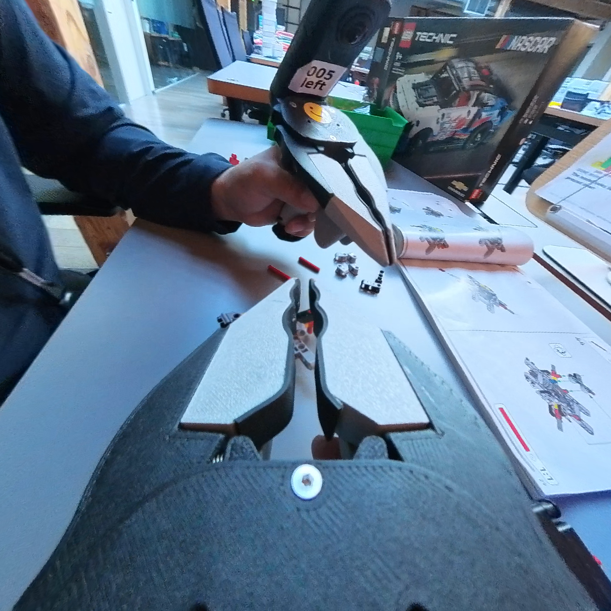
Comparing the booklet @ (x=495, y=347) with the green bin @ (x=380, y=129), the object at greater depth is the green bin.
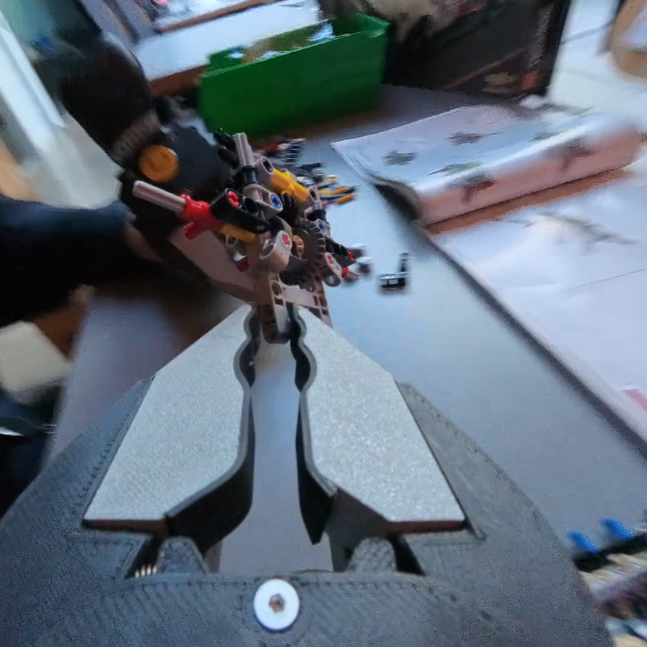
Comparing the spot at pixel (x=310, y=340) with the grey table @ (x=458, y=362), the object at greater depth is the grey table @ (x=458, y=362).
